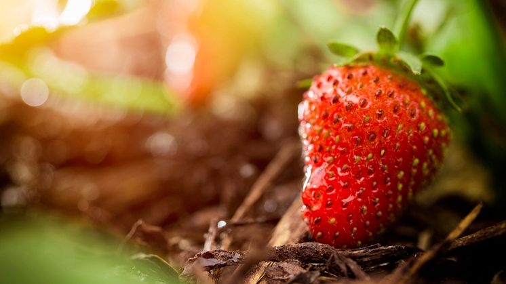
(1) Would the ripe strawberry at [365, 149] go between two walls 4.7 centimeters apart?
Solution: Yes
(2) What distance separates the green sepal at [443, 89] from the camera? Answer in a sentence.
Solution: The distance from the camera to the green sepal at [443, 89] is 14 centimeters.
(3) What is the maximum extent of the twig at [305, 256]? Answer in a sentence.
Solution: Along its longest axis, the twig at [305, 256] measures 4 centimeters.
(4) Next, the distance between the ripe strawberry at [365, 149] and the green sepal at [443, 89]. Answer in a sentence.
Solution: The direct distance between the ripe strawberry at [365, 149] and the green sepal at [443, 89] works out to 2 centimeters.
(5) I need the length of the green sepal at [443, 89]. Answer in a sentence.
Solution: The longest side of the green sepal at [443, 89] is approximately 1 centimeter.
